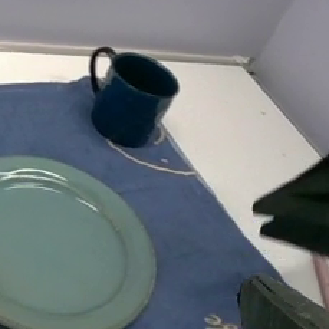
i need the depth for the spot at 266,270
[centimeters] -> 65.4 centimeters.
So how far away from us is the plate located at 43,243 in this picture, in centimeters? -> Approximately 52.8 centimeters.
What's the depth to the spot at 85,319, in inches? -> 18.8 inches, roughly.
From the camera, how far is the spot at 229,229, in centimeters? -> I'd estimate 68.0 centimeters.
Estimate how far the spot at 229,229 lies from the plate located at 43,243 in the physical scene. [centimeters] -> Estimated: 24.6 centimeters.
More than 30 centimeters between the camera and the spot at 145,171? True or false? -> true
